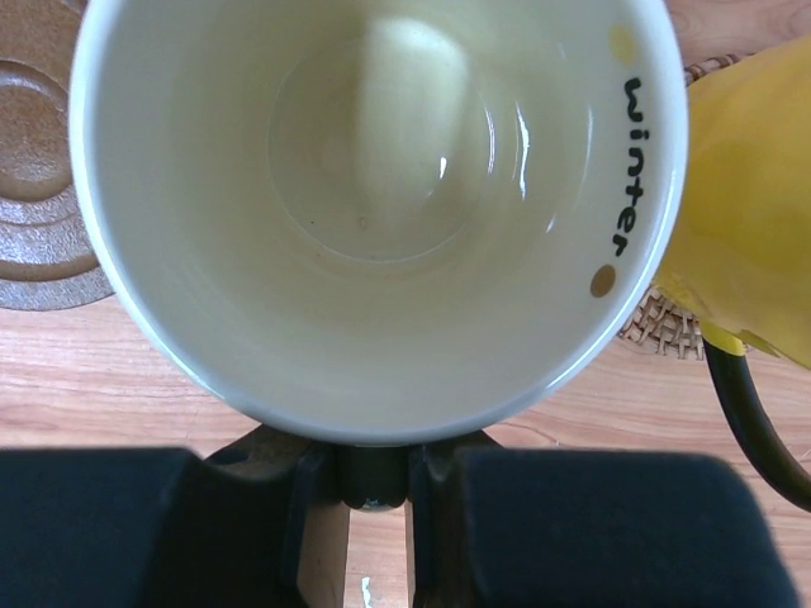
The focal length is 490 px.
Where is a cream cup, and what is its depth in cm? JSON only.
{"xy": [382, 190], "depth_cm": 13.9}
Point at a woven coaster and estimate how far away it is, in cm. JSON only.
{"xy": [665, 323], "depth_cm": 18.3}
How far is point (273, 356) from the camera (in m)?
0.087
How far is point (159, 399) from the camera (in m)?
0.182
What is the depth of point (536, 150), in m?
0.108
